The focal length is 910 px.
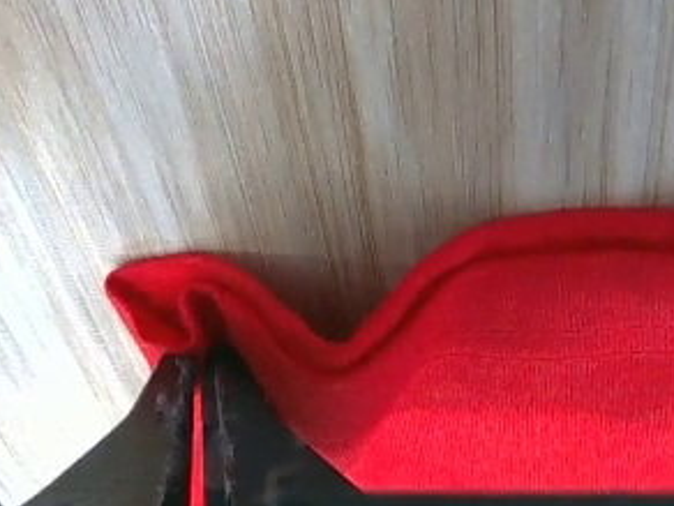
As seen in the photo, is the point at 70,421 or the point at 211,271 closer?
the point at 211,271

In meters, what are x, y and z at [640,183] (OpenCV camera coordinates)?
(0.035, -0.008, 0.111)

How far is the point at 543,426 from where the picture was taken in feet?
0.456

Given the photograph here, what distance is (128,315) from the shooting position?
13.8cm

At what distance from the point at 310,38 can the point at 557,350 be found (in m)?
0.056

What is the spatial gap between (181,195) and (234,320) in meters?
0.021

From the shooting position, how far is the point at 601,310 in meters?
0.122

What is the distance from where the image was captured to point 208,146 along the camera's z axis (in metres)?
0.116

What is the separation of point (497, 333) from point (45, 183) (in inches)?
2.62

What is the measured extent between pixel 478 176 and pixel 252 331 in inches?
1.62

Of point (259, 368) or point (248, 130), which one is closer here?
point (248, 130)

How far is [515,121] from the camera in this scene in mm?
107

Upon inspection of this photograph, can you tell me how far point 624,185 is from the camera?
111mm

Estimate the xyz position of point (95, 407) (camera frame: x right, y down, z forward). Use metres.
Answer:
(-0.045, 0.029, 0.166)

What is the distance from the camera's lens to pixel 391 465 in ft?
0.491

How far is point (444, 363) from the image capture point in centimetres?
13.3

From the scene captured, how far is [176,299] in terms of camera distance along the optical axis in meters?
0.136

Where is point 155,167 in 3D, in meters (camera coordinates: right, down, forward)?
(-0.024, -0.011, 0.120)

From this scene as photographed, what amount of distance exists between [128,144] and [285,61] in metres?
0.026

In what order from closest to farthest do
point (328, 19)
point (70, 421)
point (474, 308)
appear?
point (328, 19) < point (474, 308) < point (70, 421)

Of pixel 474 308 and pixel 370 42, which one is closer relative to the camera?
pixel 370 42

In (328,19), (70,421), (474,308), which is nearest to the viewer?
(328,19)

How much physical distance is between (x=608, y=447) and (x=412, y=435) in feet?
0.095
